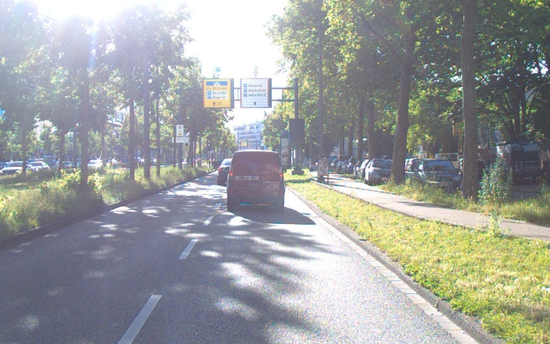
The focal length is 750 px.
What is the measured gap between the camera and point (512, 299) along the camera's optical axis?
7.38 m

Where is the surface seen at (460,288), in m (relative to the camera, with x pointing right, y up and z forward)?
(1.94, -1.16, 7.87)

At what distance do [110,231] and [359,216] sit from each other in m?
5.95

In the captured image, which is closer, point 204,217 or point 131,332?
point 131,332

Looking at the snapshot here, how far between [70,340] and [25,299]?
196 cm

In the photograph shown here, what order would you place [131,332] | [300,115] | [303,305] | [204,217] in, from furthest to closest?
[300,115], [204,217], [303,305], [131,332]

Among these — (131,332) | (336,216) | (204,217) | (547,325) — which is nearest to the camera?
(547,325)

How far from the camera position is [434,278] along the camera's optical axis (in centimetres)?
872

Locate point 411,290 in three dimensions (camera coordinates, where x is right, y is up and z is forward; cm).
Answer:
(163, -134, 893)

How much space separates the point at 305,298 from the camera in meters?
8.37

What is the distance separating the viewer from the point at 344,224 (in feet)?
54.9

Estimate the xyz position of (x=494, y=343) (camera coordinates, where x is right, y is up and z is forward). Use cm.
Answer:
(184, -137, 632)

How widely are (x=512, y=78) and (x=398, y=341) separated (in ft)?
166

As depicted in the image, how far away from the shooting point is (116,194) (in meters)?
24.7

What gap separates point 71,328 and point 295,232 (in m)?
9.54

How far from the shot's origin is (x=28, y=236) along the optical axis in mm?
13711

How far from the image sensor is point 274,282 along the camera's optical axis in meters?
9.46

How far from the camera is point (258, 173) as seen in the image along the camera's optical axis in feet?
70.9

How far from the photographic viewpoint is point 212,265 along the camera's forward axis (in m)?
10.8

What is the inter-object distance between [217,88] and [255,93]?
3.08 metres

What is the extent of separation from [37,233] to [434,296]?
342 inches

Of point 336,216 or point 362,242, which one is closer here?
point 362,242
